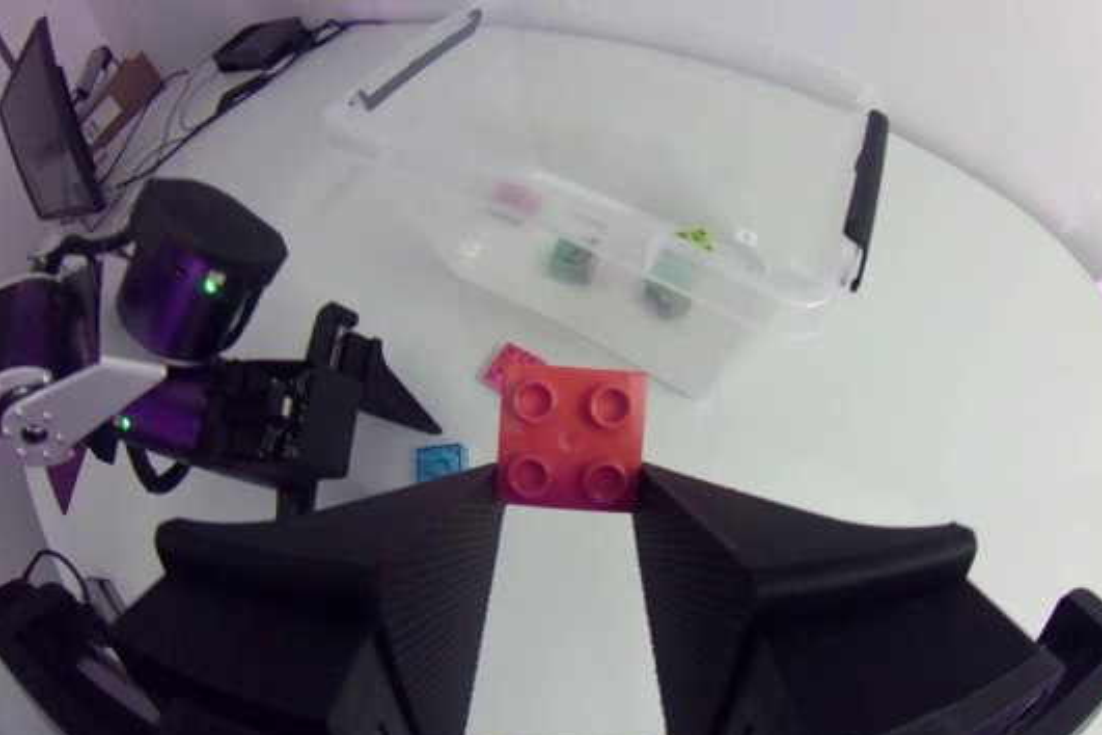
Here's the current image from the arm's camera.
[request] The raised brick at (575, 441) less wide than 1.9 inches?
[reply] Yes
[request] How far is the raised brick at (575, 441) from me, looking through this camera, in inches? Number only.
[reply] 3.9
